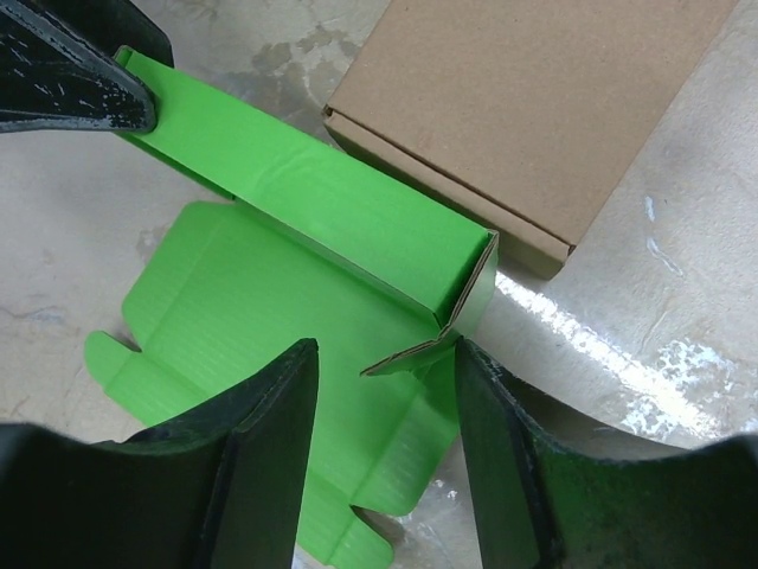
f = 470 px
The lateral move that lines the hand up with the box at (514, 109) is 0.039 metres to the right.
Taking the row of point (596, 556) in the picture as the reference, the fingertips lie above it.
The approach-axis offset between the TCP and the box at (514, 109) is 0.048 metres.
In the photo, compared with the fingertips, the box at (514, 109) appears higher.
